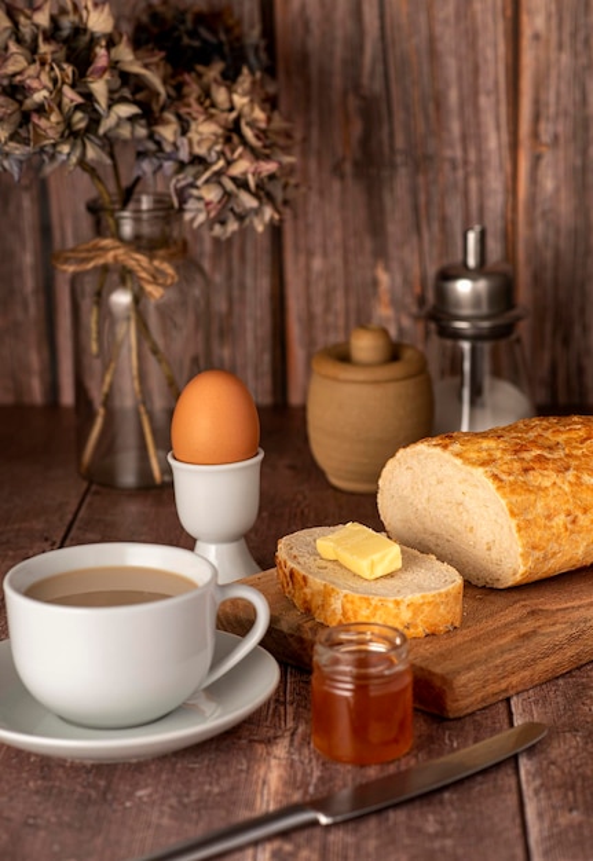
Operator: which one is more distant the slice of bread located at <370, 598> or the ceramic jar with lid located at <366, 406>
Robot: the ceramic jar with lid
Operator: which one is more distant the glass jam jar located at <362, 693> or the white egg cup located at <219, 510>
Robot: the white egg cup
Operator: which one is more distant the point at <573, 465> or the point at <520, 40>
Robot: the point at <520, 40>
Operator: which one is more distant the glass vase located at <135, 340> or the point at <489, 460>
Robot: the glass vase located at <135, 340>
Operator: Could you check if the point at <10, 543> is closer to the camera than 30 inches?
Robot: no
Operator: What is the Euclidean distance between the ceramic jar with lid located at <366, 406> and the slice of bread located at <370, 598>?
Robot: 10.0 inches
Operator: Give me the direct distance from the glass vase located at <135, 340> to the glass jam jar located at <362, 693>.
Robot: 15.5 inches
